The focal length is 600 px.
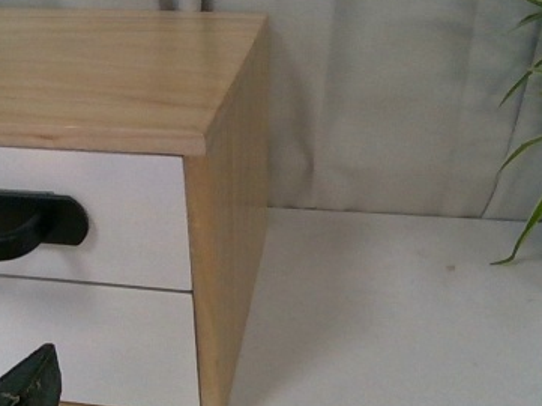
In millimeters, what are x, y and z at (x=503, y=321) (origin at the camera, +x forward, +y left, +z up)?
(494, -190, -97)

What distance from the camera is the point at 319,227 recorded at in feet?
2.006

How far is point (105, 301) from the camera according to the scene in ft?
1.082

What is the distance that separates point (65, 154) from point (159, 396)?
0.552 feet

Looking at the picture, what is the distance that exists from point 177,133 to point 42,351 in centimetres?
19.1

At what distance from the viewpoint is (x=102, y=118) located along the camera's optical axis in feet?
0.959

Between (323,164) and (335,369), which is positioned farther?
(323,164)

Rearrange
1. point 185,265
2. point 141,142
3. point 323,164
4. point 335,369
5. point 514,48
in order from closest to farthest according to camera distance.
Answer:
1. point 141,142
2. point 185,265
3. point 335,369
4. point 514,48
5. point 323,164

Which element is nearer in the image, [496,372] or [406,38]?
[496,372]

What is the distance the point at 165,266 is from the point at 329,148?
32.3cm

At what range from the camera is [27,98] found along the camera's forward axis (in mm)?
319

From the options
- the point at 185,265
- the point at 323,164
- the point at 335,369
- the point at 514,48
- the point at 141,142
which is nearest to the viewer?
the point at 141,142

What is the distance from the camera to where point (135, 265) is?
12.38 inches

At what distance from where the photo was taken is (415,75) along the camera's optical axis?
1.823 ft

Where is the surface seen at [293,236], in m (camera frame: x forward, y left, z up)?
(0.596, -0.022, -0.034)

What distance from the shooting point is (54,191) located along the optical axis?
298 mm

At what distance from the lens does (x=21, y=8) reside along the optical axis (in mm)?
537

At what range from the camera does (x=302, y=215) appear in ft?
2.073

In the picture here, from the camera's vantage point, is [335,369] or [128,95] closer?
[128,95]

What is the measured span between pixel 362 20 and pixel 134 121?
0.309 meters

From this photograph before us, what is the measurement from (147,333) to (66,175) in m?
0.105

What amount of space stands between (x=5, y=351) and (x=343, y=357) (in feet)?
0.784

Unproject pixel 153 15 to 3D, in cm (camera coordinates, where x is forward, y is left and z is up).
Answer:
(51.5, 10.1, 16.0)
